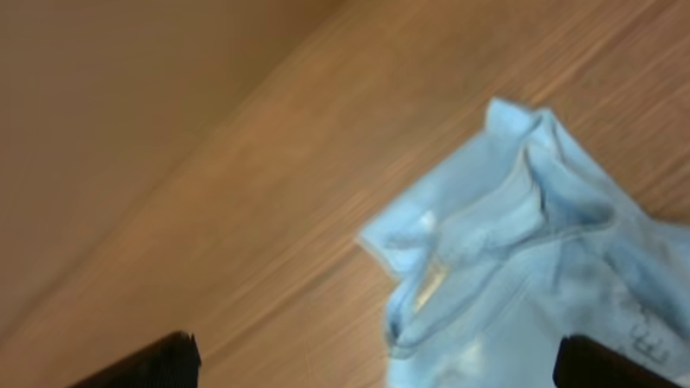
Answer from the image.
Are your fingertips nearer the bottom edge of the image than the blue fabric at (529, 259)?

yes

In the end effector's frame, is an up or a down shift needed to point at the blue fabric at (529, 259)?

down

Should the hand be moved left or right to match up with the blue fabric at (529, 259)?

right

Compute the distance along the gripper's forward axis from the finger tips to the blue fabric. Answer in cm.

14.8 centimetres

